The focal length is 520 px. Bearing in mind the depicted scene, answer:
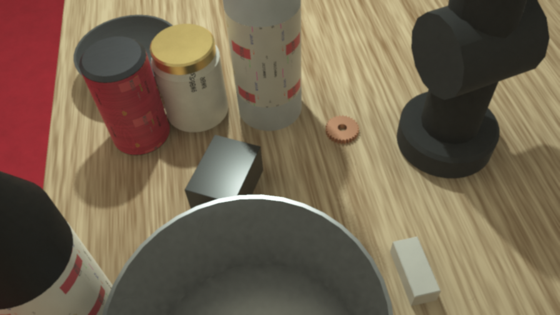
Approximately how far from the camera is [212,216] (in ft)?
1.382

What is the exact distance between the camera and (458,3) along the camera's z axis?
0.428m

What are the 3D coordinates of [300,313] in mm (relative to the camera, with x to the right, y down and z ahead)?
(18, 140, 467)

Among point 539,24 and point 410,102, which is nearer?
point 539,24

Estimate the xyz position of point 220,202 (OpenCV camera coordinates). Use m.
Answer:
(-0.047, 0.035, 0.410)

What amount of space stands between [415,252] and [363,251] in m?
0.120

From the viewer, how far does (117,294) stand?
0.374 m

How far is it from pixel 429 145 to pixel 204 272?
0.855 feet

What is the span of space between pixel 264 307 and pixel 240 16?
26.9 centimetres

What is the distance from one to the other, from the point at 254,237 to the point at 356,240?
0.109 metres

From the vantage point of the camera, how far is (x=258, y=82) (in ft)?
1.781

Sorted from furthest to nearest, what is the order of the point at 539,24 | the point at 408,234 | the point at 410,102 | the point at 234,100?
the point at 234,100, the point at 410,102, the point at 408,234, the point at 539,24

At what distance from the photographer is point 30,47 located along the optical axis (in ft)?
6.222

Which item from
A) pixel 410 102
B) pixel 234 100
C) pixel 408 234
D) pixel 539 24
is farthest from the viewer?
pixel 234 100

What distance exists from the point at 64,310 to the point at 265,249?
0.180 metres

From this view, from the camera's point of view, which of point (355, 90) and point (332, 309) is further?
point (355, 90)

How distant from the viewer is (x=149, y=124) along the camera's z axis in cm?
55.6

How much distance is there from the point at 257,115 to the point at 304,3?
0.807ft

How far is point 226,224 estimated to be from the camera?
1.433ft

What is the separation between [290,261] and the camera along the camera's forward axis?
19.05 inches

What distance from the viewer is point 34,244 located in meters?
0.308

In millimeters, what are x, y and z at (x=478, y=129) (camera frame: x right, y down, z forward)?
(204, -29, 533)
